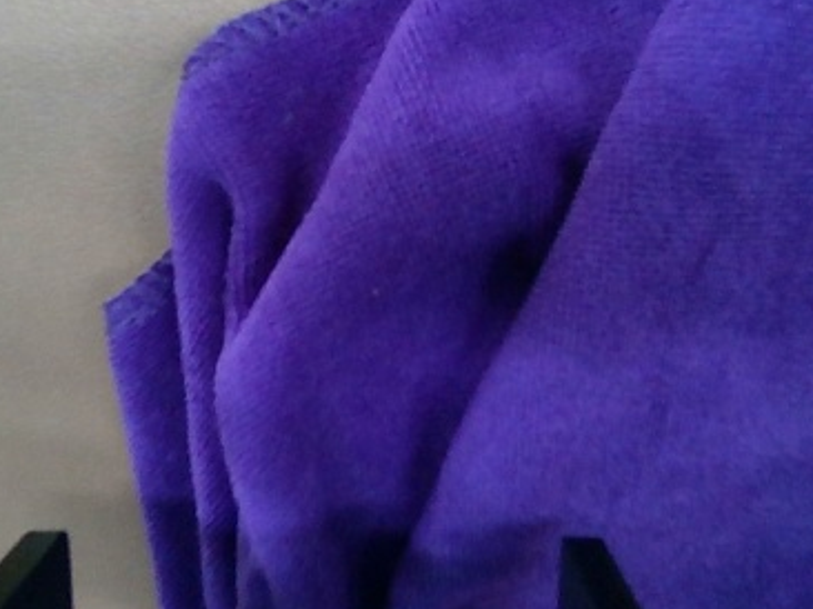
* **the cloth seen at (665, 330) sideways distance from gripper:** 6 cm to the right
